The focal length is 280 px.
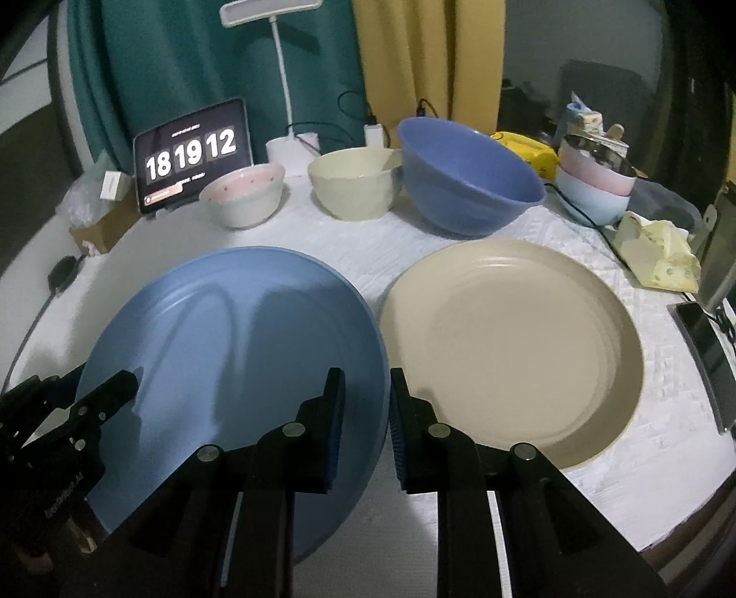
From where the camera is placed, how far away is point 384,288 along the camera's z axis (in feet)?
0.812

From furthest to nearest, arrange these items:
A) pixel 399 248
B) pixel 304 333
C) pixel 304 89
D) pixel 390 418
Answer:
pixel 304 89 → pixel 399 248 → pixel 304 333 → pixel 390 418

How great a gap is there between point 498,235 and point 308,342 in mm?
250

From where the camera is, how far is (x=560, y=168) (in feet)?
0.937

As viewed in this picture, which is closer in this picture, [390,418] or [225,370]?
[390,418]

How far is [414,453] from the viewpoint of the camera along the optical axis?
0.070 m

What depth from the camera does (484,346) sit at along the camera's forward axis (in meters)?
0.195

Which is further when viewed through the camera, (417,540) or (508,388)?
(508,388)

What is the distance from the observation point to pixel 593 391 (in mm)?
141

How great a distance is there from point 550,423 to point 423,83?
0.505m

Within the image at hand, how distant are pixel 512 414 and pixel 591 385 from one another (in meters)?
0.065

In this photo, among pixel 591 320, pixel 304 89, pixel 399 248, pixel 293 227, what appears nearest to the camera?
pixel 591 320

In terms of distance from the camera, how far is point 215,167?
42.0cm

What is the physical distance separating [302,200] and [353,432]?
352 millimetres

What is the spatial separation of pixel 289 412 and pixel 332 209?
25.3 centimetres

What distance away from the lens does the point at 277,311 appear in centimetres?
16.3

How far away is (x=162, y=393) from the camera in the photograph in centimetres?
13.8

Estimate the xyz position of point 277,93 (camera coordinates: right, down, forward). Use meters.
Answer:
(-0.159, -0.363, 0.388)

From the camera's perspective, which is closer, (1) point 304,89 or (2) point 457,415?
(2) point 457,415

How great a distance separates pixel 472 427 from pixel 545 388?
0.061 m

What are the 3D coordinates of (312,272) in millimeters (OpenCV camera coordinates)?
(-32, -15, 160)

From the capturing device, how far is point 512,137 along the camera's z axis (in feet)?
1.264

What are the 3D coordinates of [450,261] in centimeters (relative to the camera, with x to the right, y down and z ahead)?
(6.9, -3.2, 23.0)
